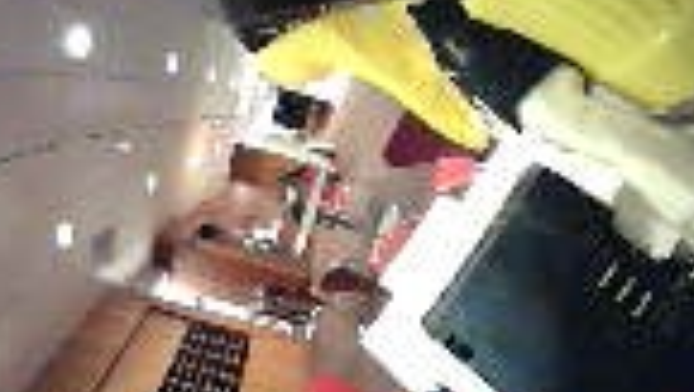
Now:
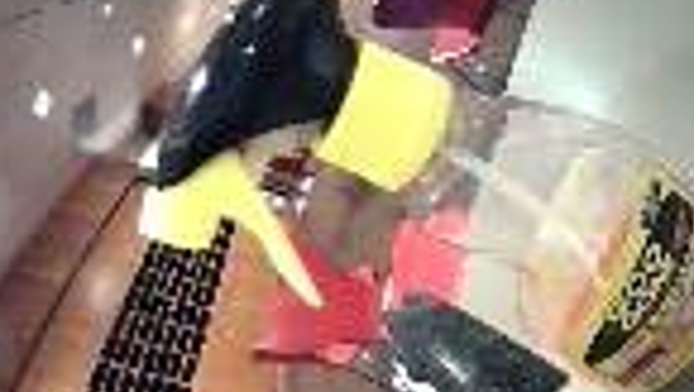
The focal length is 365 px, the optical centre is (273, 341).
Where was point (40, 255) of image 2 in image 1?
[55, 384]
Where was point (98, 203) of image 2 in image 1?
[113, 333]
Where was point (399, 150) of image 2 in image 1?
moved
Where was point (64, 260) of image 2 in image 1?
[79, 389]
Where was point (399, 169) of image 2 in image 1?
moved
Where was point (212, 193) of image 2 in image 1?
moved
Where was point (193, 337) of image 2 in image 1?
out of view
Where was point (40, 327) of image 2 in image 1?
out of view
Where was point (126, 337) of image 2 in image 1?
out of view
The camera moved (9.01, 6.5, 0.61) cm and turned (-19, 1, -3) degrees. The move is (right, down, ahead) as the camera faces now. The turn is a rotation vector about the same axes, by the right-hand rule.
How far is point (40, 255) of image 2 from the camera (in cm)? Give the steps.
Same point in image 1: (55, 384)
Lens distortion: too large to triangulate
Estimated depth ≈ 311.1 cm
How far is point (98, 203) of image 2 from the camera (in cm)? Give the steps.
Same point in image 1: (113, 333)
Lens distortion: too large to triangulate
Estimated depth ≈ 364.2 cm
